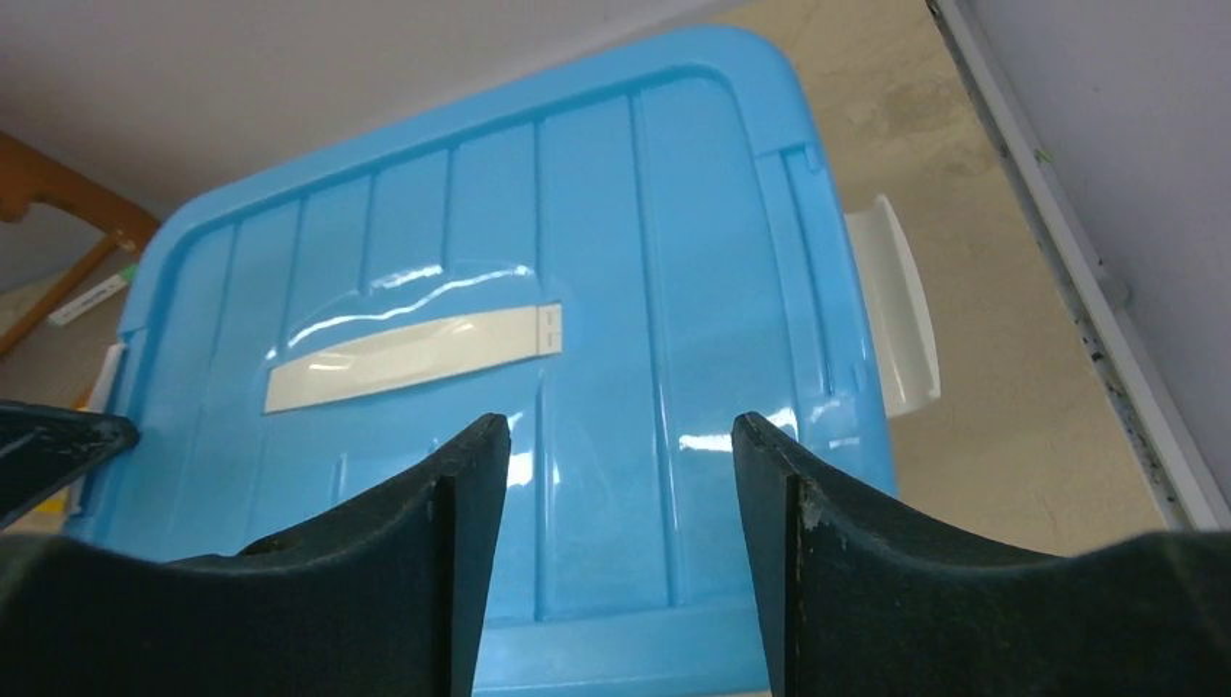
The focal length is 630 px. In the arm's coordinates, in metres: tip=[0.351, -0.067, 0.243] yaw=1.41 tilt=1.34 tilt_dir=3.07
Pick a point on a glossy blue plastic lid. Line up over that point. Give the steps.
Glossy blue plastic lid: at (613, 189)
Spot straight below the gripper: (673, 466)
Offset right in the image ≈ -0.018 m
Offset up in the image ≈ 0.105 m
Image right, in the arm's axes = (cos(yaw), sin(yaw)) = (cos(1.41), sin(1.41)) = (0.160, 0.987)
Image up, in the arm's axes = (-sin(yaw), cos(yaw)) = (-0.987, 0.160)
Move = offset right * image right + offset up * image up = -0.018 * (0.160, 0.987) + 0.105 * (-0.987, 0.160) = (-0.107, -0.001) m
Goal = tip + move = (0.351, -0.067) + (-0.107, -0.001) = (0.244, -0.068) m
Length of the move = sqrt((-0.107)^2 + (-0.001)^2) = 0.107 m
Lined up already (within 0.02 m)? 0.107 >= 0.02, so no
